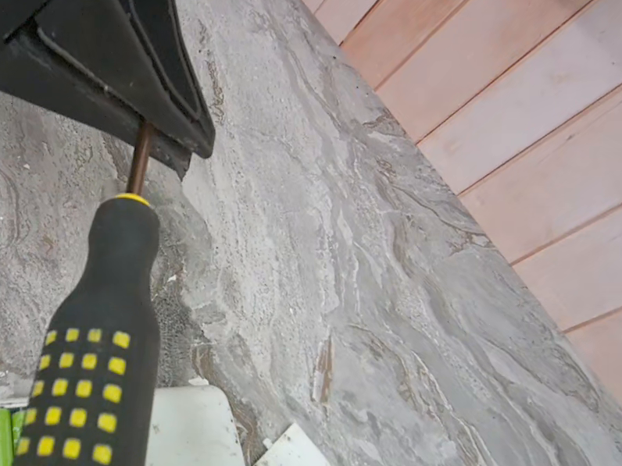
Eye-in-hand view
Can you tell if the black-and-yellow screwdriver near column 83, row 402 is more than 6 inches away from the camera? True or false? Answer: false
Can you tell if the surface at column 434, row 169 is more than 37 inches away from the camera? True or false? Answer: false
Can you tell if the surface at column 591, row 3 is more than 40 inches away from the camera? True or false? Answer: false
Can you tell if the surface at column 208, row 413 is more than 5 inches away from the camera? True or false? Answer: true
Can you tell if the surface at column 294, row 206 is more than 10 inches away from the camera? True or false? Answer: true
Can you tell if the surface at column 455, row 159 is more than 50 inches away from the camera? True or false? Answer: false
